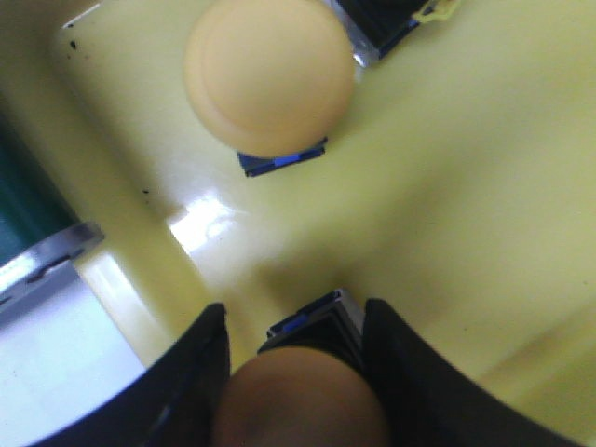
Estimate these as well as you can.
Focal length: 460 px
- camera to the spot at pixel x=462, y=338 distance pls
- 7.3 inches
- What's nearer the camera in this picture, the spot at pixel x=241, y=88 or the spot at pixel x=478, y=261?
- the spot at pixel x=241, y=88
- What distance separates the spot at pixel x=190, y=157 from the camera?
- 7.1 inches
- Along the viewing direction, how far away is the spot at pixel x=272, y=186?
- 7.2 inches
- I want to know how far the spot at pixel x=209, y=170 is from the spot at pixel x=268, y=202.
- 1.0 inches
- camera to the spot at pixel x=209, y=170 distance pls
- 7.1 inches
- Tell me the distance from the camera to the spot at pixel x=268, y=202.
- 7.2 inches
